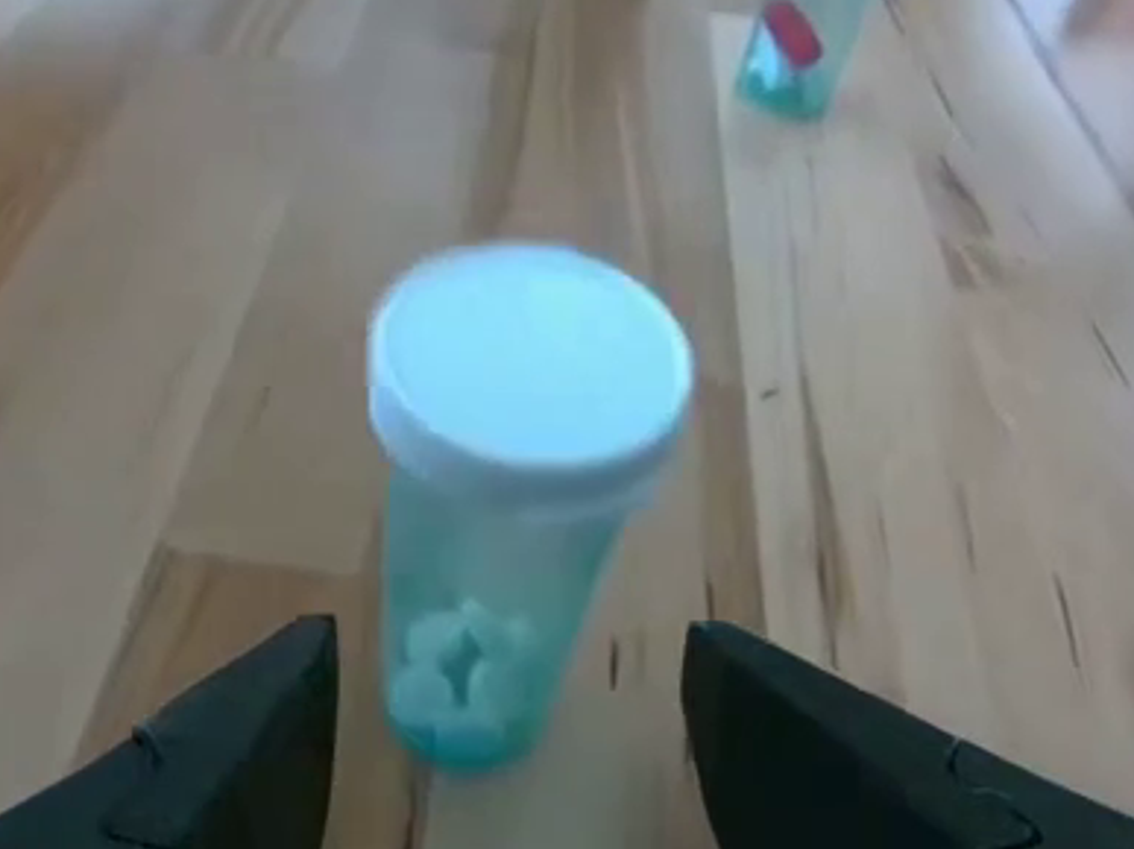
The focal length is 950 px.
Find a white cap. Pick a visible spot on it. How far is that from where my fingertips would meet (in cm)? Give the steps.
Where the fingertips would meet: pixel (531, 665), depth ~ 11.0 cm
White cap: pixel (531, 349), depth ~ 7.6 cm
Forward = object depth - fingertip depth = 7.6 - 11.0 = -3.4 cm
Right of the fingertips ~ -0.3 cm
Down from the fingertips ~ -3.1 cm
Straight-line distance = sqrt(forward**2 + right**2 + down**2) = sqrt((-3.4)**2 + (-0.3)**2 + (-3.1)**2) = 4.6 cm
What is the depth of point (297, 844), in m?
0.086
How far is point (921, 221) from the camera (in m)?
0.199
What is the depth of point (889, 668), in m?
0.132
